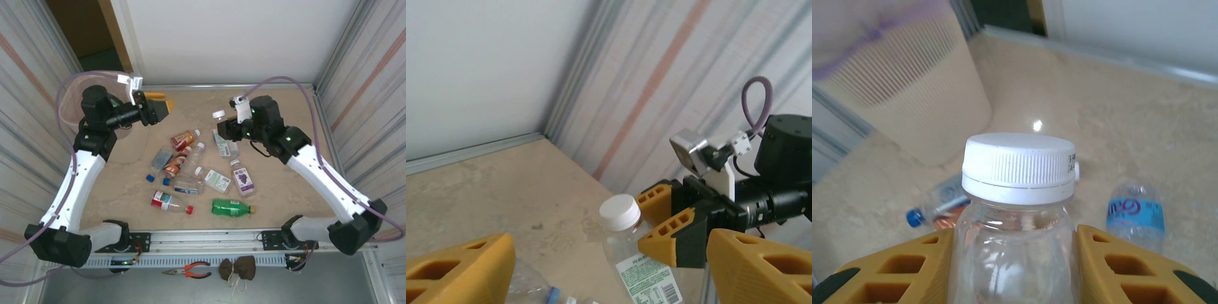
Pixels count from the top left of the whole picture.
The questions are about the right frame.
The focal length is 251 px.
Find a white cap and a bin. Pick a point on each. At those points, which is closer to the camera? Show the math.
White cap: pixel (1019, 166), depth ~ 7.2 cm
Bin: pixel (907, 89), depth ~ 36.7 cm
Compare the depths: 7.2 < 36.7
Closer: white cap
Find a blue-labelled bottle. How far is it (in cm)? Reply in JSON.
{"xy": [1135, 216], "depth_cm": 32.5}
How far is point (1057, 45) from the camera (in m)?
0.650
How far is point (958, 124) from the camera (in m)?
0.477
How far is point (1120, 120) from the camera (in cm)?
47.3
